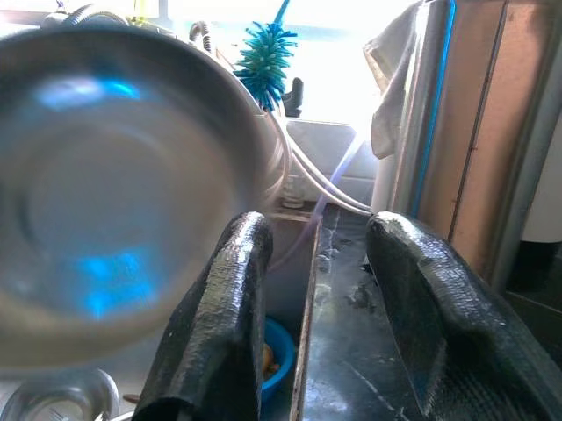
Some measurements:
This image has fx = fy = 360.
**Question:** Point to a bowl.
**Answer:** (114, 192)

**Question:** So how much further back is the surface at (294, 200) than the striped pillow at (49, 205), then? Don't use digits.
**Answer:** No striped pillow in view.

